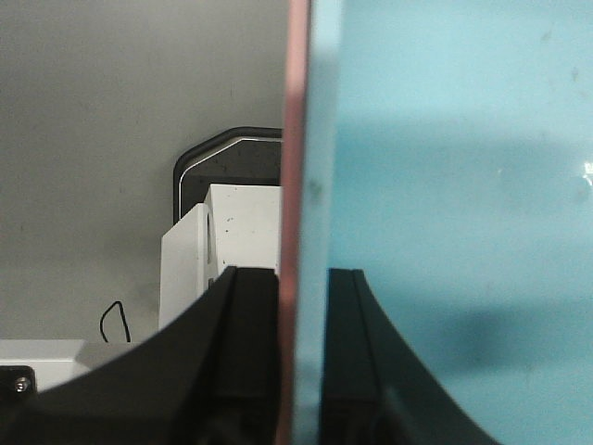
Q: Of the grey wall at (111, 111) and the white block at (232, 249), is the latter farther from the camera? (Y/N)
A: N
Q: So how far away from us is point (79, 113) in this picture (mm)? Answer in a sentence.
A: The range from the camera to point (79, 113) is 970 mm.
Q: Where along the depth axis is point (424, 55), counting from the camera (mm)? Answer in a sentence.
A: From the lens, point (424, 55) is about 163 mm away.
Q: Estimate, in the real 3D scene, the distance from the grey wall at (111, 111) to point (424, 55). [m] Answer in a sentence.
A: From the grey wall at (111, 111) to point (424, 55) it is 0.920 m.
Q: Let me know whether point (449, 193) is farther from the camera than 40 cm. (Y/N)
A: N
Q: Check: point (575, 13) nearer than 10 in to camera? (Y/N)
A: Y
